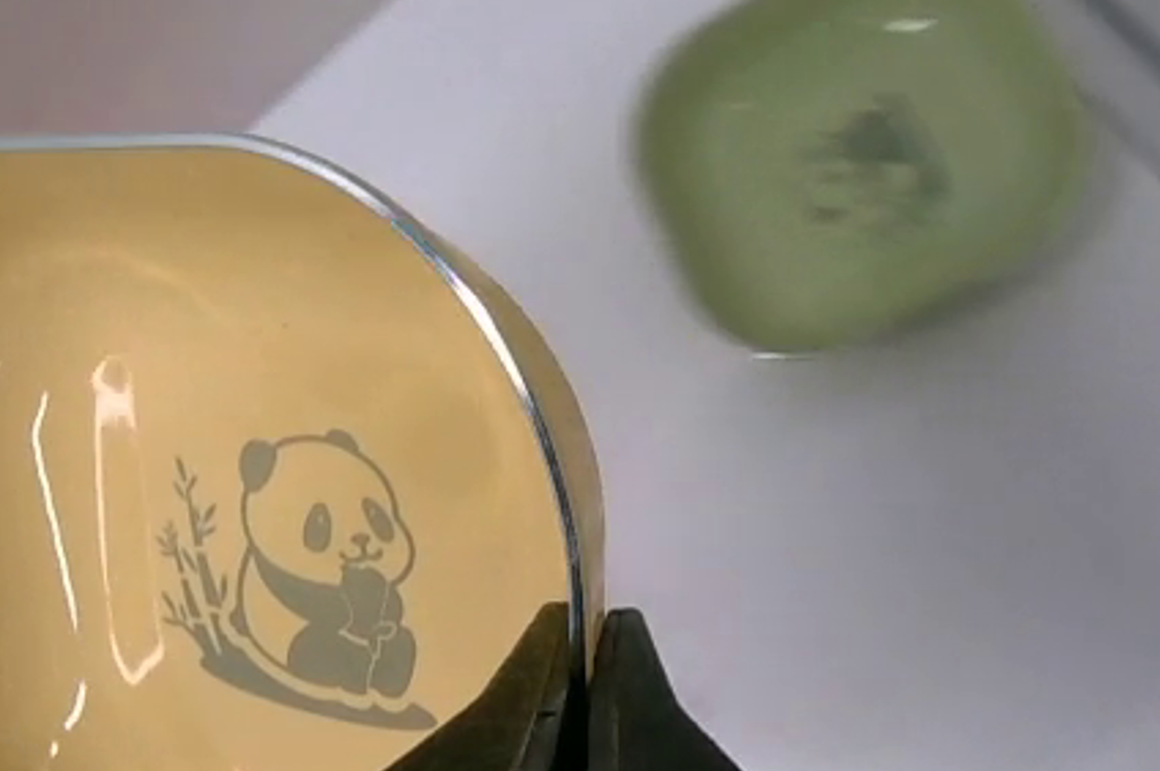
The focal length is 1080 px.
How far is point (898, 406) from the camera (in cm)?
37.4
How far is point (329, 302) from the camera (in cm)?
16.3
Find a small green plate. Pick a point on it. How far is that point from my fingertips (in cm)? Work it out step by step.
Where the fingertips would meet: at (591, 633), depth ~ 14.9 cm
Small green plate: at (863, 146), depth ~ 39.5 cm
Forward = object depth - fingertip depth = 39.5 - 14.9 = 24.6 cm
Right of the fingertips ~ 9.0 cm
Down from the fingertips ~ -14.8 cm
Total distance = sqrt(forward**2 + right**2 + down**2) = sqrt(24.6**2 + 9.0**2 + (-14.8)**2) = 30.1 cm
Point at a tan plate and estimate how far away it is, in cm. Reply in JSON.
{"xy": [201, 482], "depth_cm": 18.2}
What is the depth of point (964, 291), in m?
0.37
